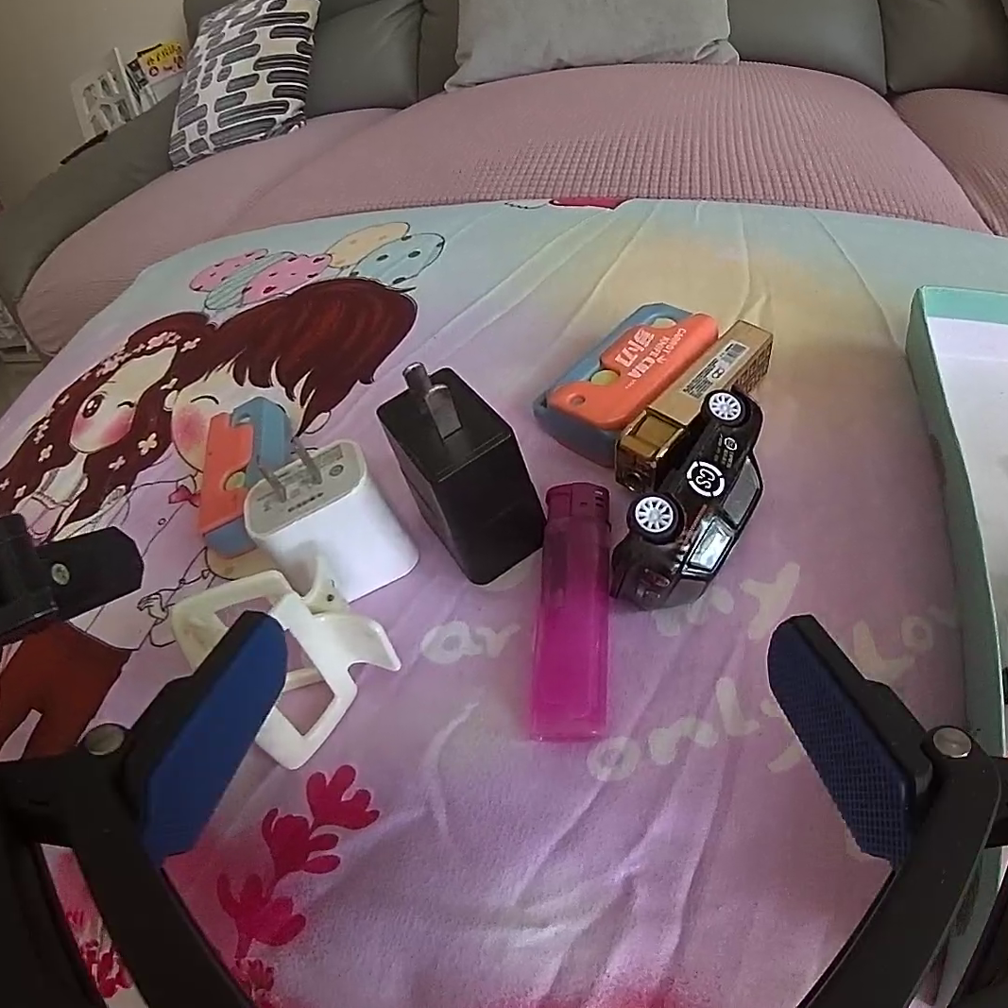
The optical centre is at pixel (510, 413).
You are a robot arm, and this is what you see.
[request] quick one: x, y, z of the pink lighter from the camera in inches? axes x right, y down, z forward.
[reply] (0.4, 2.6, 5.4)
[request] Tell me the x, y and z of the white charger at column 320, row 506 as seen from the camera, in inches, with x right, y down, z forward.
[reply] (-2.2, 0.7, 6.2)
